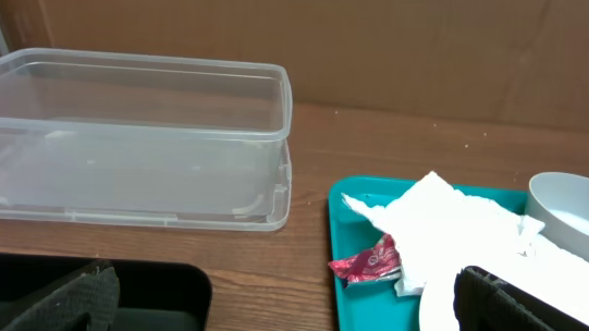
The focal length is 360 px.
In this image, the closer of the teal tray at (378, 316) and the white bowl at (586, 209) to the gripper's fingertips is the teal tray.
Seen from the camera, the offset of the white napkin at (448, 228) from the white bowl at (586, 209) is 172 millimeters to the left, 10 millimeters down and 46 millimeters back.
